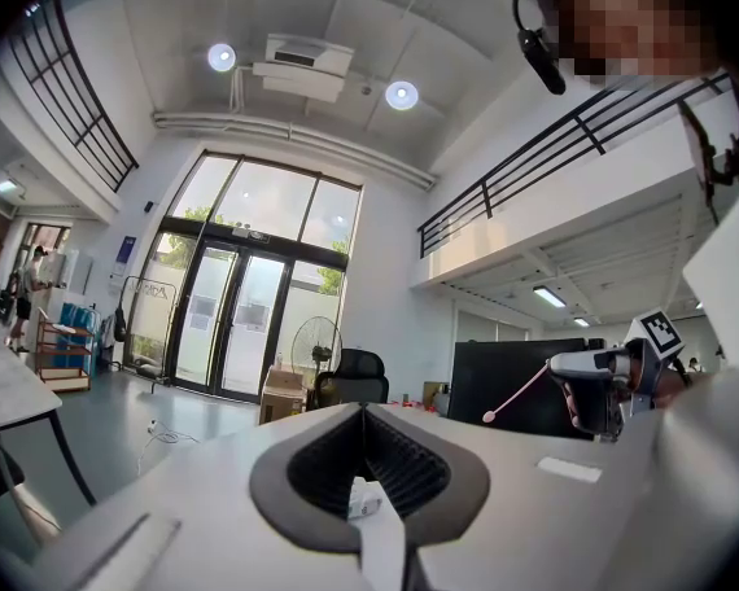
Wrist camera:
Does the photo show a thin pink stick? True or false? True
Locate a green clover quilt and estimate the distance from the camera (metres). Not in the image
